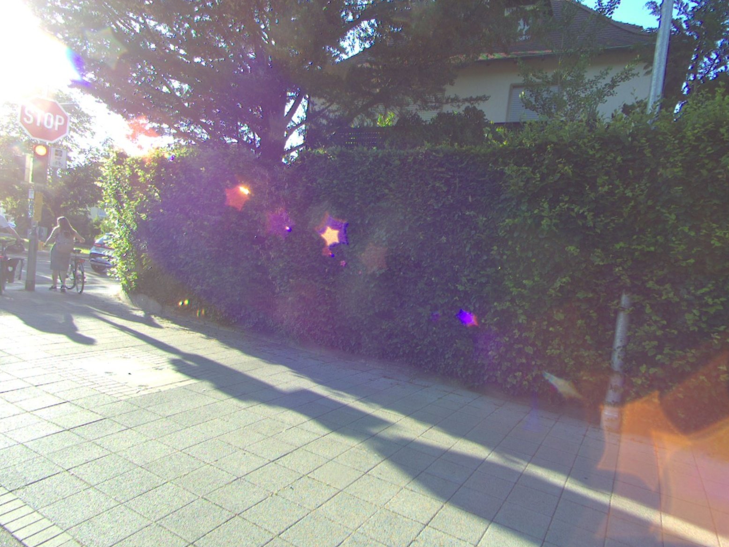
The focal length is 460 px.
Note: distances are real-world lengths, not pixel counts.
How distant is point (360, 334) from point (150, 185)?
491cm

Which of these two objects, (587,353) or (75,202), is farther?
(75,202)

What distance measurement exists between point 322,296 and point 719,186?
4.65 m

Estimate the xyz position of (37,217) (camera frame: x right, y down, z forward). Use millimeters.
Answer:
(-35888, -5888, 52106)

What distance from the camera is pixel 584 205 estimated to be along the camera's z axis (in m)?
4.78

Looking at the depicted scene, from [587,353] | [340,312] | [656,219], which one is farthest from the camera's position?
[340,312]

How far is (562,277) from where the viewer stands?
495 cm

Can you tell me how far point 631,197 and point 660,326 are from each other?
4.09 feet

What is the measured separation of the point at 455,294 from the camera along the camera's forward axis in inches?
223

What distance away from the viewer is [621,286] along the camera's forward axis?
460 cm

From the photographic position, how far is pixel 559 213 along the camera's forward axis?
486 centimetres

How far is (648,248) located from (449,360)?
2.47m

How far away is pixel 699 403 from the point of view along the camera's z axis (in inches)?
174

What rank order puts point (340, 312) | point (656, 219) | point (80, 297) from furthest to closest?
point (80, 297)
point (340, 312)
point (656, 219)

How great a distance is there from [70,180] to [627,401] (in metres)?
36.9

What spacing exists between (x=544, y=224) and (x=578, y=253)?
1.55ft

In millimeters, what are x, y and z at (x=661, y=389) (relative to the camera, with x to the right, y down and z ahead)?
(2935, 1098, 4473)

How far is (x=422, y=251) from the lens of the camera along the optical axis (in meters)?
5.79

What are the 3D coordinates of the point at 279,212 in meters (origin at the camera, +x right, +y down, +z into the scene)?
(-1.26, -0.86, 6.93)

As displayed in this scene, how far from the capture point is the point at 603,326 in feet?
15.9

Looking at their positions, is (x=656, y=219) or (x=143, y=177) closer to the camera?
(x=656, y=219)

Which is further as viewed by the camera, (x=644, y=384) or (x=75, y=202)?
(x=75, y=202)

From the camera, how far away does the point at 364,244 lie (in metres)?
6.25
